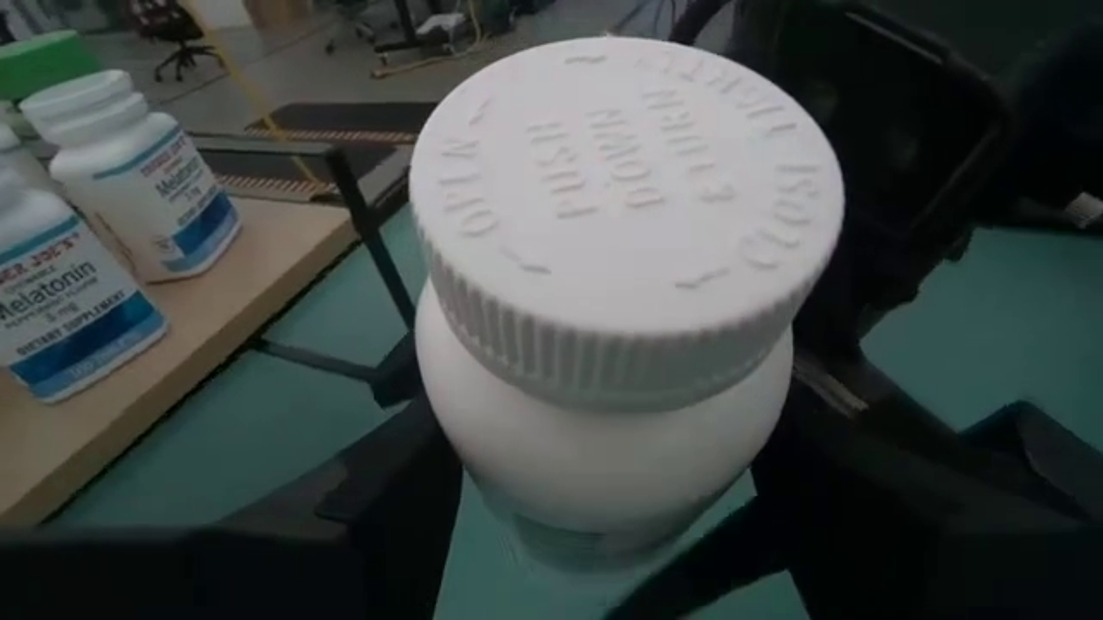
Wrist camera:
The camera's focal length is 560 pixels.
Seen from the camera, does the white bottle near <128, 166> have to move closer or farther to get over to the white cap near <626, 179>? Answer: Closer.
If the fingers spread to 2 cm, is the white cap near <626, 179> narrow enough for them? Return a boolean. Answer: False
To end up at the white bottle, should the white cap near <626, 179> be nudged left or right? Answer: Left.
